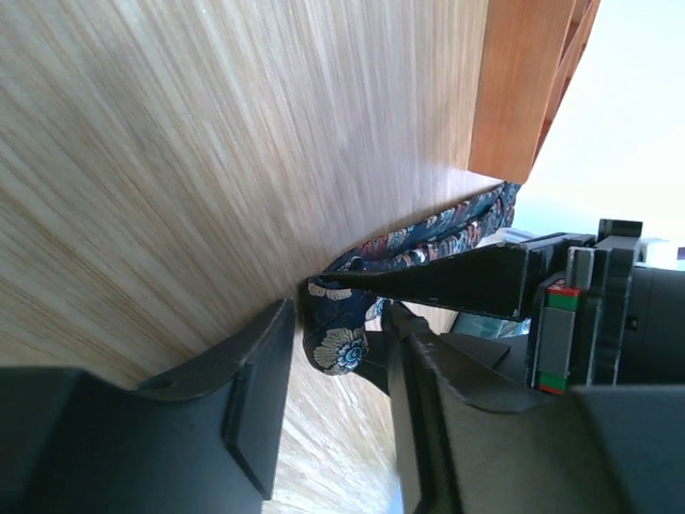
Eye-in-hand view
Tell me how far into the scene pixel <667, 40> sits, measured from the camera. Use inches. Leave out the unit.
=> 19.8
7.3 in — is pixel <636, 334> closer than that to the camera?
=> yes
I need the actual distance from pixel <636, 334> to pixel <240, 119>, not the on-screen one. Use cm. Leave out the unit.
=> 12.9
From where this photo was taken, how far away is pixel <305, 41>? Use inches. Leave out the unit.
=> 4.6
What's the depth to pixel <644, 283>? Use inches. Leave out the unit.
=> 5.2
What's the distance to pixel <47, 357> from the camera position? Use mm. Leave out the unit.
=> 80
